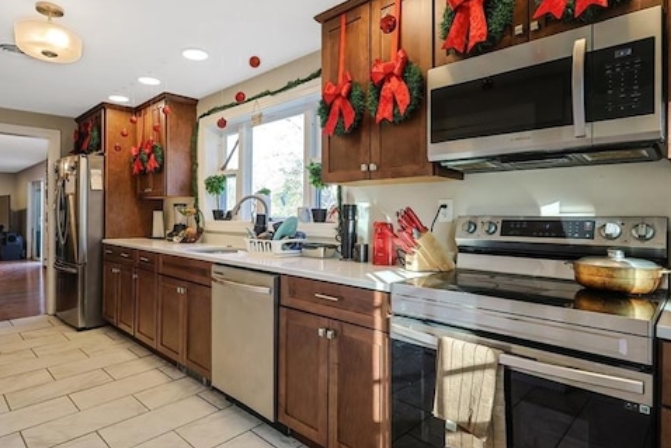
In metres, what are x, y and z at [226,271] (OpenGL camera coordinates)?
(-0.63, -0.27, -2.30)

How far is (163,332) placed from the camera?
293cm

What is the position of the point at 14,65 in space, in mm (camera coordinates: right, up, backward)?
(-2466, 1218, -2935)

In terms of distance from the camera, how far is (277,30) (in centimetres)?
249

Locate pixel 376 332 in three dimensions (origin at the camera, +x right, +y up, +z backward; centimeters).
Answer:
(16, -43, -165)

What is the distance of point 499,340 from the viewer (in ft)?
4.29

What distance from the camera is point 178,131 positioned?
380cm

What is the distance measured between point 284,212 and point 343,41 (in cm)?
138

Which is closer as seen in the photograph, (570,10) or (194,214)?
(570,10)

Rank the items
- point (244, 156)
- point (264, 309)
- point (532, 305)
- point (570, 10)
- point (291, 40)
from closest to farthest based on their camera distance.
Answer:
point (532, 305)
point (570, 10)
point (264, 309)
point (291, 40)
point (244, 156)

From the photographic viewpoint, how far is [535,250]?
69.8 inches

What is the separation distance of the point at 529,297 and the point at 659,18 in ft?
3.06

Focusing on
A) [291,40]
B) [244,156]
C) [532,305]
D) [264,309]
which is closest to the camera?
[532,305]

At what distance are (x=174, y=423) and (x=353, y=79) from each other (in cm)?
209

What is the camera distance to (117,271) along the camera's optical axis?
3.59 meters

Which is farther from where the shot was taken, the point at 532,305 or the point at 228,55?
the point at 228,55

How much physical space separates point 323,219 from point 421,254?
96cm

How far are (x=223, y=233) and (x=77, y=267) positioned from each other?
156cm

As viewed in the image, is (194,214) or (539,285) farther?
(194,214)

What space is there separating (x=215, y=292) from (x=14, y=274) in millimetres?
7383

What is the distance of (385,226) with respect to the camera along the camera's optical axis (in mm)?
2254

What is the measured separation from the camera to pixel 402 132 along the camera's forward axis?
1.97 meters

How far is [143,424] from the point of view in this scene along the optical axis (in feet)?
7.06
